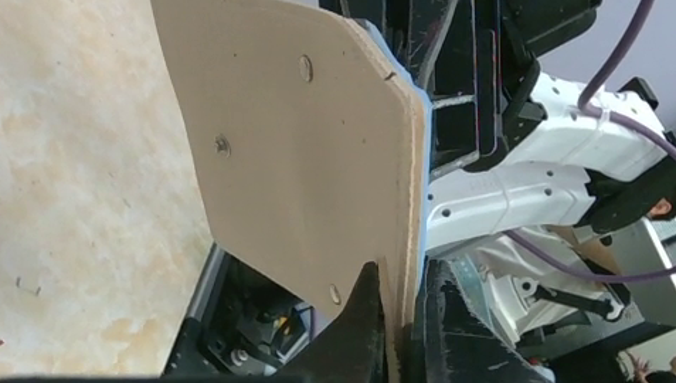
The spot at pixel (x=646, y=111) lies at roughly 49.5 cm from the camera.
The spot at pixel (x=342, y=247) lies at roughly 15.4 cm from the camera.
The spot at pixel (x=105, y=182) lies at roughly 46.7 cm from the camera.
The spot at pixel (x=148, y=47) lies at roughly 62.1 cm from the camera.
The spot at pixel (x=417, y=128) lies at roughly 11.3 cm from the camera.
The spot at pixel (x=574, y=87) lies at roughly 44.1 cm from the camera.
